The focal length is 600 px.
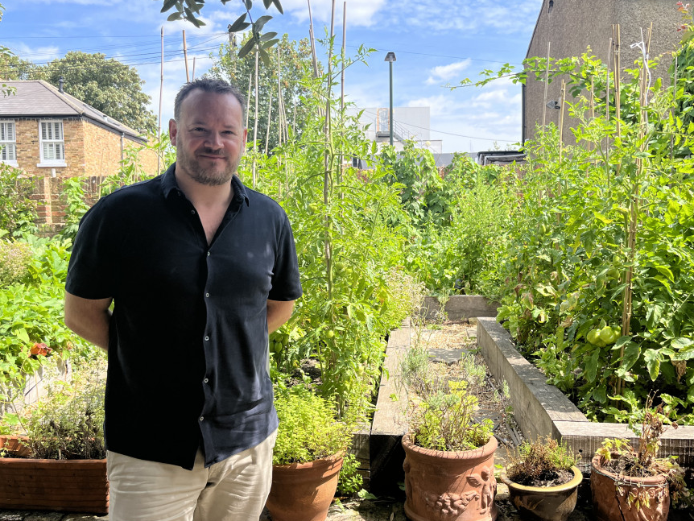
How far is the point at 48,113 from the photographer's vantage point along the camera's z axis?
22.5 metres

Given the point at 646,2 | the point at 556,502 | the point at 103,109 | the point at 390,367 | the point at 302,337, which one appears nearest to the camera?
the point at 556,502

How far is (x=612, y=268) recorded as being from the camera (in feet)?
10.7

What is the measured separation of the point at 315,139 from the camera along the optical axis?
137 inches

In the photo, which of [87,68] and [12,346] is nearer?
[12,346]

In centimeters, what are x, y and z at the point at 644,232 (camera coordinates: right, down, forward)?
(168, -16, 340)

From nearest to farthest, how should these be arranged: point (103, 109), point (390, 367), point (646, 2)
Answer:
1. point (390, 367)
2. point (646, 2)
3. point (103, 109)

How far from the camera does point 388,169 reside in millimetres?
3570

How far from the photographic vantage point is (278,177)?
14.0 feet

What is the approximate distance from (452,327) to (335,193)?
4557mm

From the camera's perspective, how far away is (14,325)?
4.43m

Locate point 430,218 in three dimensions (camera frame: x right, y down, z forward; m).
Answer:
(1.53, -0.77, 11.01)

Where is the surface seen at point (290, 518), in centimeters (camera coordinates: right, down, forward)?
(-25, 112, 263)

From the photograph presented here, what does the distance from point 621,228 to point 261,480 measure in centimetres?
255

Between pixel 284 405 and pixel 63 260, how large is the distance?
469 cm

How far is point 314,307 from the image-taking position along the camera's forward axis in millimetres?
3145

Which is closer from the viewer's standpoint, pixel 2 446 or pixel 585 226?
pixel 2 446

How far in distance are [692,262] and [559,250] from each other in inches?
60.5

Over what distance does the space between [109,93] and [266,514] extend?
125 ft

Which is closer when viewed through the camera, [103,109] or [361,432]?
[361,432]

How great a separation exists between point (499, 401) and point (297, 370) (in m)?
1.66

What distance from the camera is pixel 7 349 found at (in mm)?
4313

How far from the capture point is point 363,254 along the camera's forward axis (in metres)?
3.18
